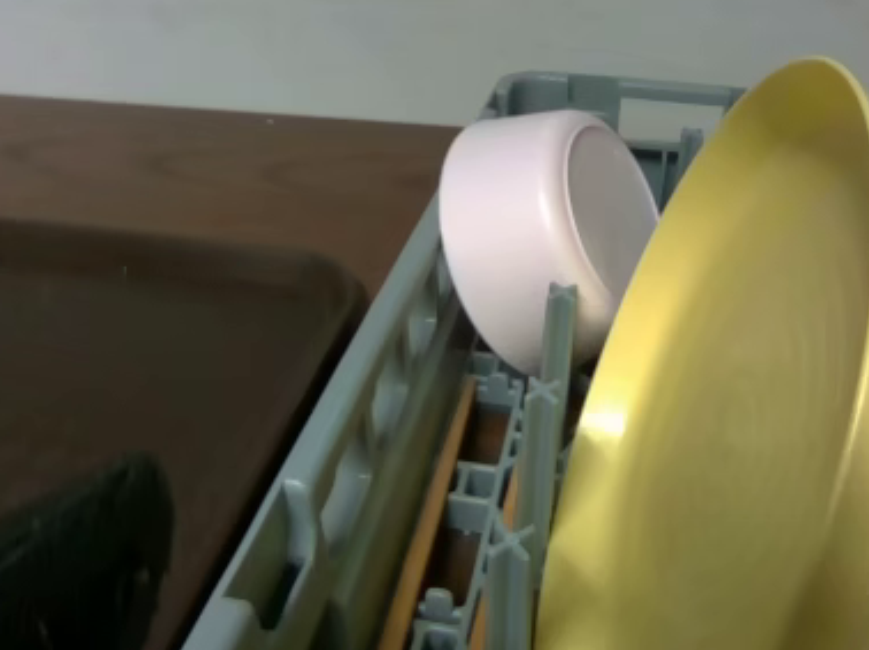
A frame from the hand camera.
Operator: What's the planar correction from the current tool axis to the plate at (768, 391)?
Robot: Right by 67 mm, then down by 54 mm
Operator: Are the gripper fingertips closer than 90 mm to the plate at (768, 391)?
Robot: No
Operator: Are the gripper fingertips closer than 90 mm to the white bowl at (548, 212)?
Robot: No
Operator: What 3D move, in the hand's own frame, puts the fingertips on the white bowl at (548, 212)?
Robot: Right by 8 mm, then down by 37 mm, then forward by 186 mm
